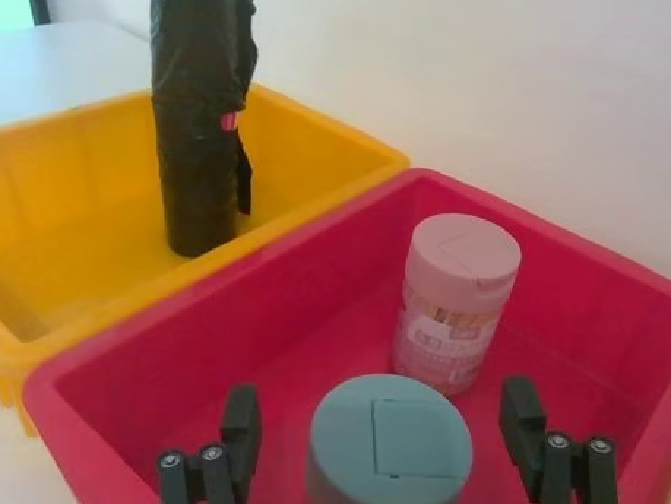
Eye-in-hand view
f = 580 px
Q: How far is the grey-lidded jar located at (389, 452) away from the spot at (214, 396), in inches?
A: 5.0 inches
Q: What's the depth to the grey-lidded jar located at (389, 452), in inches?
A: 6.3 inches
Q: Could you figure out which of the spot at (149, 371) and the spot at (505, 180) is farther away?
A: the spot at (505, 180)
